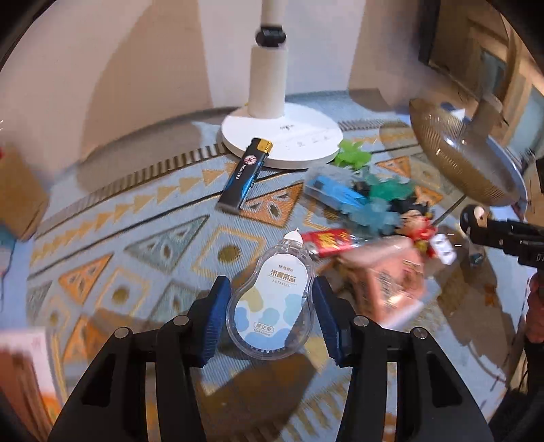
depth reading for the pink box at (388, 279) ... 123mm
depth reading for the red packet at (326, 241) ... 158mm
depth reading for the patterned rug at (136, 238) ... 161mm
